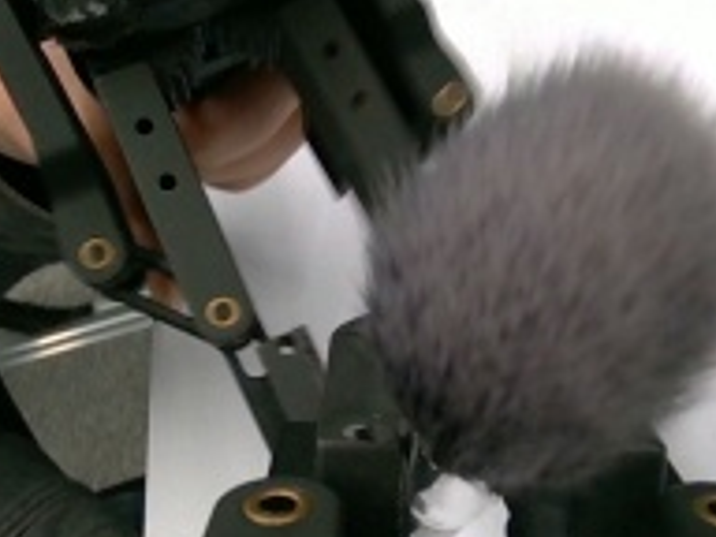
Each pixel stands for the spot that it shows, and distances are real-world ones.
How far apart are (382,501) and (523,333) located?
2.4 centimetres

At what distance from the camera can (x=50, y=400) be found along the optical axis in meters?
1.21

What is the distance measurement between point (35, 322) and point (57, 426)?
0.682 ft

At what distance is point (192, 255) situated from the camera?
142 mm

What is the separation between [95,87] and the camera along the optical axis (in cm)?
14.7

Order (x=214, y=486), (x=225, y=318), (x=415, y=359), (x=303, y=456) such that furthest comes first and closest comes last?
(x=214, y=486) → (x=225, y=318) → (x=303, y=456) → (x=415, y=359)

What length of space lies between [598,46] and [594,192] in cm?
33.1

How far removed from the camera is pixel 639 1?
0.38 m

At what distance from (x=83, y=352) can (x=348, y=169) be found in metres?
1.21

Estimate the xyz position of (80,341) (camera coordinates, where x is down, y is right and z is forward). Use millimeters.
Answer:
(117, -443, 1290)

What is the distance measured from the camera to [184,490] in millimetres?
266

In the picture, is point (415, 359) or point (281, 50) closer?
point (415, 359)

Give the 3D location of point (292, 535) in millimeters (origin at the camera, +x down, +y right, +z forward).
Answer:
(23, -6, 68)

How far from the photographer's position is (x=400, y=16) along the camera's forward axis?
0.15 meters

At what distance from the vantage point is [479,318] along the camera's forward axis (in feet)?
0.21

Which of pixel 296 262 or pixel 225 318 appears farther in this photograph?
pixel 296 262

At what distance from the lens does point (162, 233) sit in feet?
0.47

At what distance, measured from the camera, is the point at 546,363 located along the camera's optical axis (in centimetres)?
6.4

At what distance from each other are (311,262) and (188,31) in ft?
0.59

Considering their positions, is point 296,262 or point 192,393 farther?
point 296,262

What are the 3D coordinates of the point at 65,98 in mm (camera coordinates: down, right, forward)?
(-30, -51, 145)

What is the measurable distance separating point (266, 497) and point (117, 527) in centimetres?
26.6

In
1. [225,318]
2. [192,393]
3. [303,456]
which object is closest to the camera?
[303,456]
